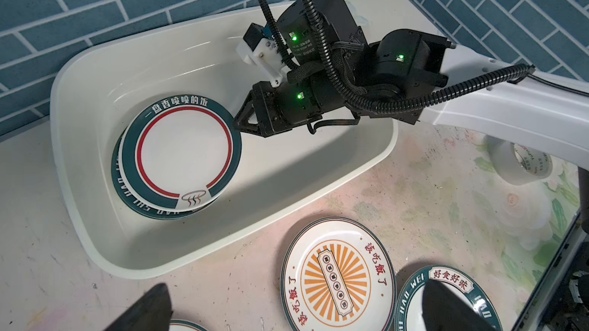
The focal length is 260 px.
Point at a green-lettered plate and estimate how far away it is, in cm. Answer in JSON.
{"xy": [403, 310], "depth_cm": 39.4}
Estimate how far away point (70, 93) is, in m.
0.359
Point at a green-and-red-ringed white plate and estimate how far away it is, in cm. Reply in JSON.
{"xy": [184, 152], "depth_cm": 42.3}
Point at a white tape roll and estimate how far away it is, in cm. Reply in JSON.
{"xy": [525, 167], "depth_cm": 54.0}
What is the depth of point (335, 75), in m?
0.253
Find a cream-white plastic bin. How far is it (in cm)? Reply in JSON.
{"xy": [69, 116], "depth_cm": 35.0}
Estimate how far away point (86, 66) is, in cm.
37.3
